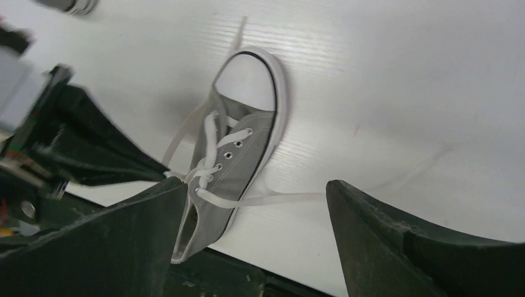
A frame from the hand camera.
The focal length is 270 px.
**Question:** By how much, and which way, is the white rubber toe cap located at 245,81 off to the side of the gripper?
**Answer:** left: 0.5 inches

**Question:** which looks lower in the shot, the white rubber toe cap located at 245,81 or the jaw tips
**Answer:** the jaw tips

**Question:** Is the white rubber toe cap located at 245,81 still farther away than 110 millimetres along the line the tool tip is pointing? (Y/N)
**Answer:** Y

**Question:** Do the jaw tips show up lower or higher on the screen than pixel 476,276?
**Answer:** higher

